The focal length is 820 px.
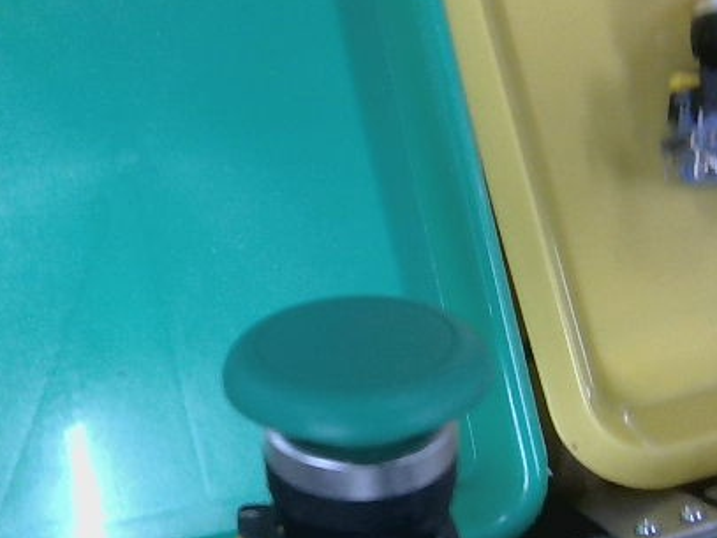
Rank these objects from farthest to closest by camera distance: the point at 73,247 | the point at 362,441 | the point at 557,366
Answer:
the point at 73,247
the point at 557,366
the point at 362,441

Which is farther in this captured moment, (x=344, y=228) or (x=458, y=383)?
(x=344, y=228)

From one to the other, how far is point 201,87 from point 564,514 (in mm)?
215

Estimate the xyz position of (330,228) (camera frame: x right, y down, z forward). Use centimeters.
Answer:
(-1.1, -1.6, 31.8)

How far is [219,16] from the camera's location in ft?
1.05

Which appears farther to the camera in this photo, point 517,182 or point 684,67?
point 684,67

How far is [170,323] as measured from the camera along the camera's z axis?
1.033 ft

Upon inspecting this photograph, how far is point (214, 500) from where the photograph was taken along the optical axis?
0.31 m

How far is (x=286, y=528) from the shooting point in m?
0.13

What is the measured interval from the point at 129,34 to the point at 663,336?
236mm

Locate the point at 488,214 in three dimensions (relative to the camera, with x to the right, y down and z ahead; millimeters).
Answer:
(45, -19, 293)

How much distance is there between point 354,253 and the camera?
1.044 feet

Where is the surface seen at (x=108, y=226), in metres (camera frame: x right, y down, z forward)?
(-0.098, -0.017, 0.315)

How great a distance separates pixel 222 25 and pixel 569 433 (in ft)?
0.65

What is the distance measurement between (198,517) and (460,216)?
0.15 meters

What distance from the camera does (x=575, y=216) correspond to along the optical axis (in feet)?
1.05

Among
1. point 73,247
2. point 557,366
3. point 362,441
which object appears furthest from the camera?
point 73,247

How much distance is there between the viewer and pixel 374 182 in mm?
319

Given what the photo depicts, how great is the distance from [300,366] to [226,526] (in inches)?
8.35

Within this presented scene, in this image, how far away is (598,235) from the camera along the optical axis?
0.32 m

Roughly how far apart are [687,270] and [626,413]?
60 millimetres

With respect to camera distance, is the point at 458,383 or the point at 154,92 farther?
the point at 154,92

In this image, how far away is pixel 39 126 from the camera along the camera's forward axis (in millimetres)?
316
